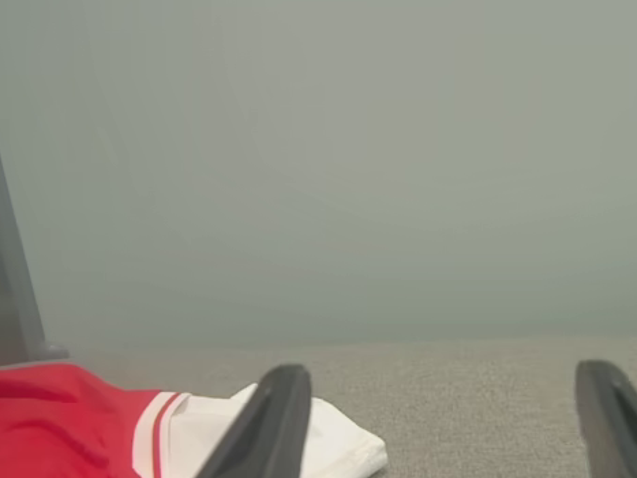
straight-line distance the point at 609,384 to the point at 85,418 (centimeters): 34
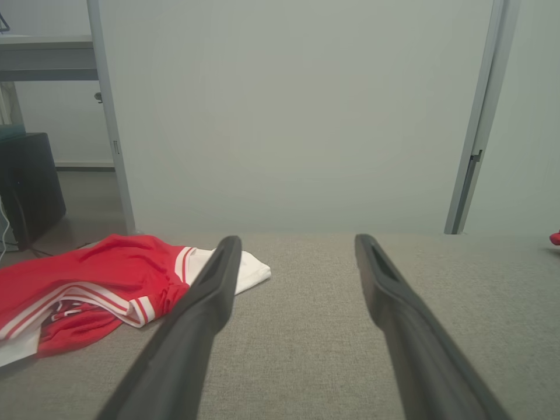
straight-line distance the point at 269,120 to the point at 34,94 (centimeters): 273
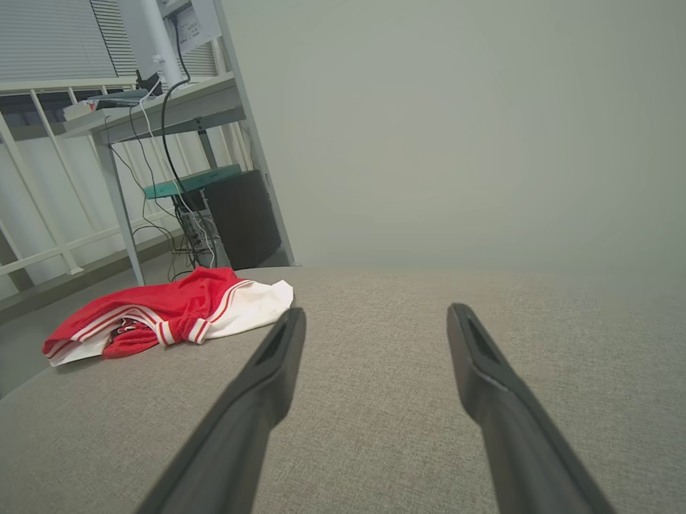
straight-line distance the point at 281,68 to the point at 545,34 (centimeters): 54
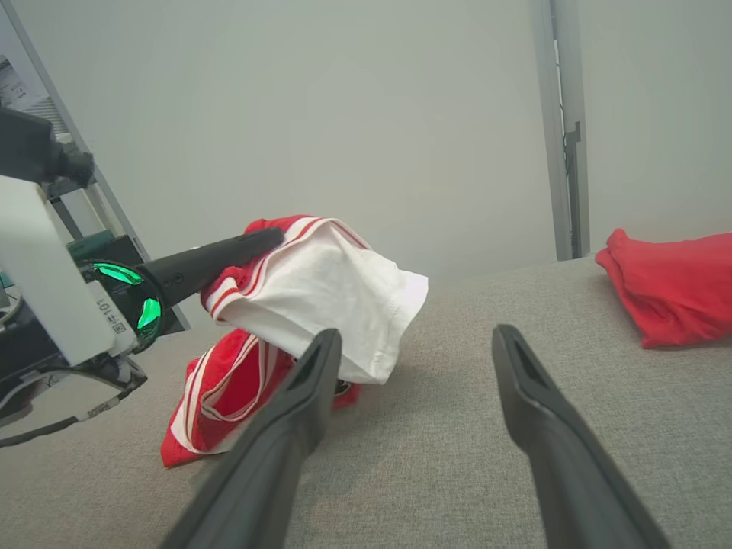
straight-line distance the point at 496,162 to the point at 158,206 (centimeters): 74
